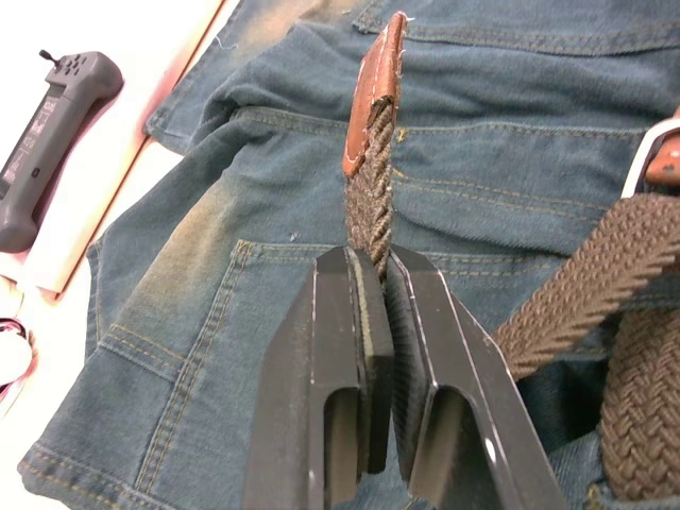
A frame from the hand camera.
Prompt: From where this photo was taken, how far away is point (184,77)?
Response: About 0.461 m

Prompt: If you stretched a string from the braided belt seen at (370,192) straight to point (211,123), how long would it be?
Response: About 0.278 m

Prompt: Compute the depth of the braided belt seen at (370,192) in camera coordinates.
Response: About 0.096 m

Prompt: what depth is point (211,123) at
Response: About 0.335 m

